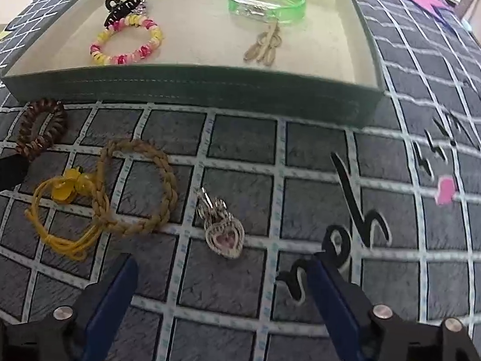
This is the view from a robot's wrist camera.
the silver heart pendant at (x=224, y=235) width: 1.8 centimeters
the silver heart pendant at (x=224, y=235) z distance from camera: 12.6 centimeters
